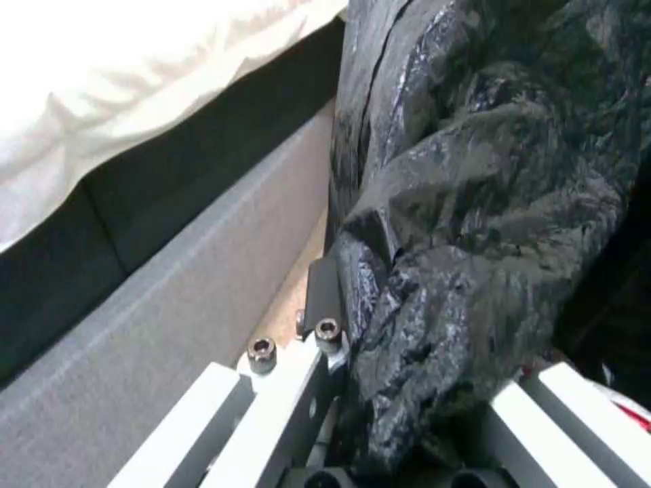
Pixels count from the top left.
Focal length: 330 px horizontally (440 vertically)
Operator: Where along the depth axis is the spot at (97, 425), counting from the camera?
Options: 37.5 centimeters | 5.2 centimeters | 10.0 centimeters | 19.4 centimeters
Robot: 37.5 centimeters
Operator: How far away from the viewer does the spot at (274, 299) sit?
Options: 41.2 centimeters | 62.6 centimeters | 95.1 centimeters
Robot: 62.6 centimeters
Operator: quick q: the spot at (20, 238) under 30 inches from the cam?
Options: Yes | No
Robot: Yes
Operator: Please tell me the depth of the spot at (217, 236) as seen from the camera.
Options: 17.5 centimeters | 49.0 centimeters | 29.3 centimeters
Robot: 49.0 centimeters
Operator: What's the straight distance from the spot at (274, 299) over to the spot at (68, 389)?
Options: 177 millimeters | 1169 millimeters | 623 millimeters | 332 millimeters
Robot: 332 millimeters
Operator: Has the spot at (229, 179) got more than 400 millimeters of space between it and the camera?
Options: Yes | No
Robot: Yes
